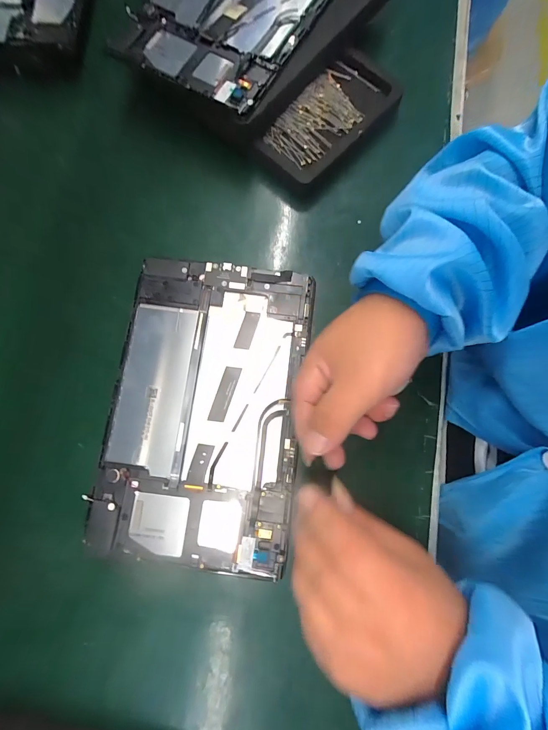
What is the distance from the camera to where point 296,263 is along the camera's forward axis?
307 mm

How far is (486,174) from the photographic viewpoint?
19.6cm

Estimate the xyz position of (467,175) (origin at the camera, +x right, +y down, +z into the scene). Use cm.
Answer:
(11.8, -11.6, 20.3)

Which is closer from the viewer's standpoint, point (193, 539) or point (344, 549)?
point (344, 549)

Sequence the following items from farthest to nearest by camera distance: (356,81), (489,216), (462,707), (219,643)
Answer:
(356,81) > (219,643) > (489,216) > (462,707)

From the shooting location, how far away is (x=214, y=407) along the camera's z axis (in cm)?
26.7

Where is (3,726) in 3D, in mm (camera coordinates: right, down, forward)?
(-182, 244, 224)

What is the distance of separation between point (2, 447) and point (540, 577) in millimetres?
394

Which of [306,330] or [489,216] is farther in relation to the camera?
[306,330]

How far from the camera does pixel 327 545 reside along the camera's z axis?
0.549 feet

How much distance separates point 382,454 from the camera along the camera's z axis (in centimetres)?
28.6

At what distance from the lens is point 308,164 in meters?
0.32

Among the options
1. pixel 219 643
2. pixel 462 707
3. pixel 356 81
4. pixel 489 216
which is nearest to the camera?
pixel 462 707

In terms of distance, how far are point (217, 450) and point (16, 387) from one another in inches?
7.38

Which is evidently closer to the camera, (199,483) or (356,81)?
(199,483)

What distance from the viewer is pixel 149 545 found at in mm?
246

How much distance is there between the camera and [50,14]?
0.34 metres

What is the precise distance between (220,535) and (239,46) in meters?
0.42

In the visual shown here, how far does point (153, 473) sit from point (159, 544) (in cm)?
5.1

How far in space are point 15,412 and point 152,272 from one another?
0.544 ft

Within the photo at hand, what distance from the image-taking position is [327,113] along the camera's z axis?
0.32 meters

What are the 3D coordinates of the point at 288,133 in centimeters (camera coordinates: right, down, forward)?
(1.3, -22.3, 32.0)

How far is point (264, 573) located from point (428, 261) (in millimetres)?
233
